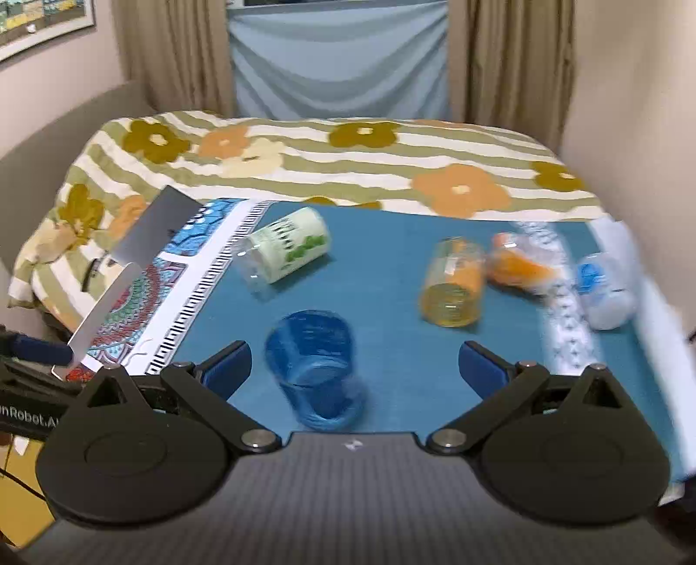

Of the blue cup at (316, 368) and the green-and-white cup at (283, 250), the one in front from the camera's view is the blue cup.
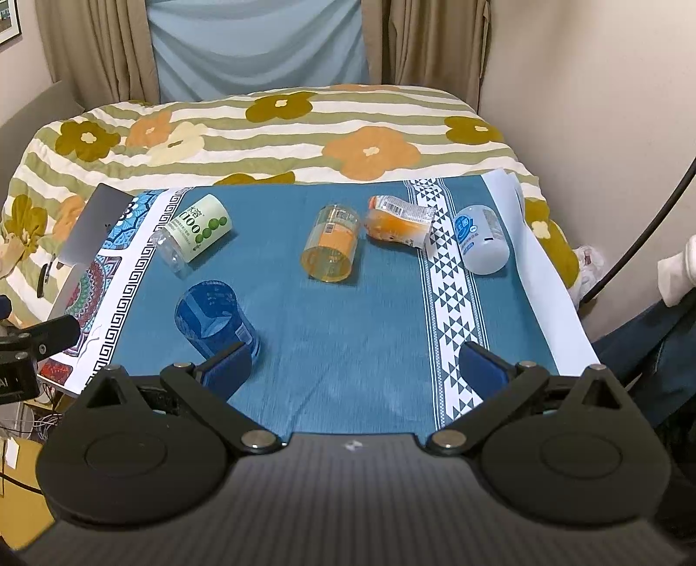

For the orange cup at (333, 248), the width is 5.7 cm.
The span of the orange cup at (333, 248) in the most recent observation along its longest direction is 9.6 cm.
